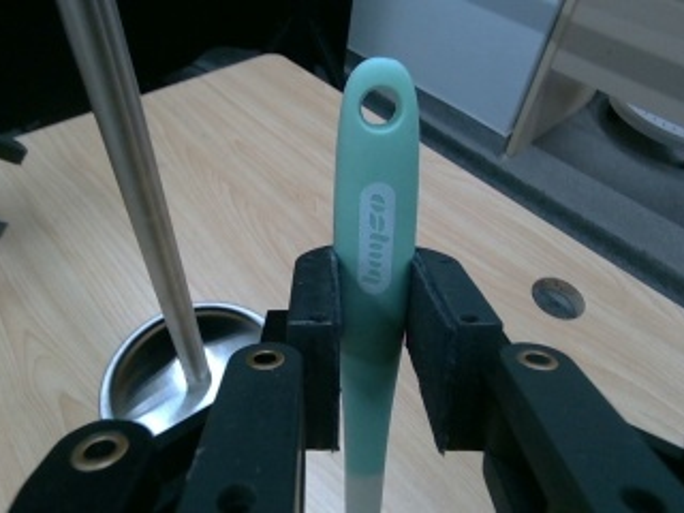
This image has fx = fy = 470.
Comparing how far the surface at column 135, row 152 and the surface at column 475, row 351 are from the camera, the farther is the surface at column 135, row 152.
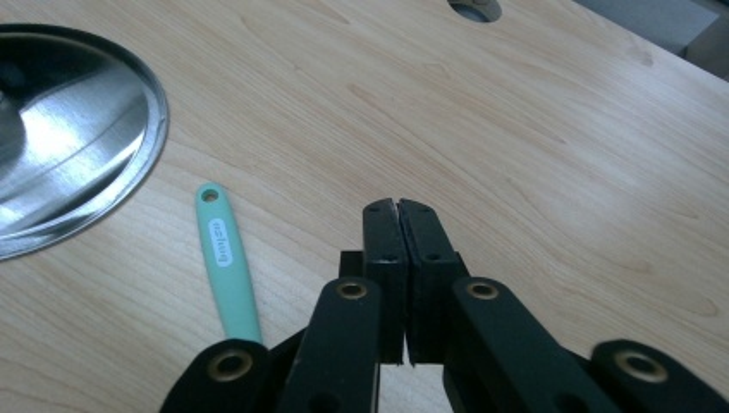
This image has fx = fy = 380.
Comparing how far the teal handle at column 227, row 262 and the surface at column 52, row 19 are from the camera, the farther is the surface at column 52, row 19.
